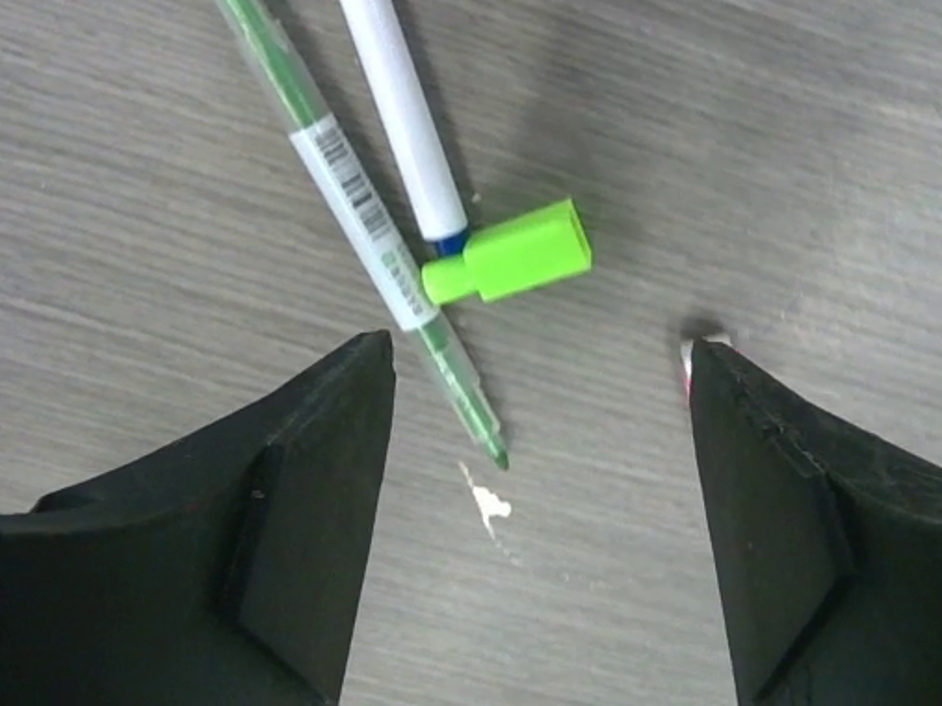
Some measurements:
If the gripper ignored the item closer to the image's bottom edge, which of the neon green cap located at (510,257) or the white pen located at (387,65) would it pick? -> the white pen
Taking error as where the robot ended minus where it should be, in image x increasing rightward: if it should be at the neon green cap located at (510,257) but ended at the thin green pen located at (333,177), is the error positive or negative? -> negative
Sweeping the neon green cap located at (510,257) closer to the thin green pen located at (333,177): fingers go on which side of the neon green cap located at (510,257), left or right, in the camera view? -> right
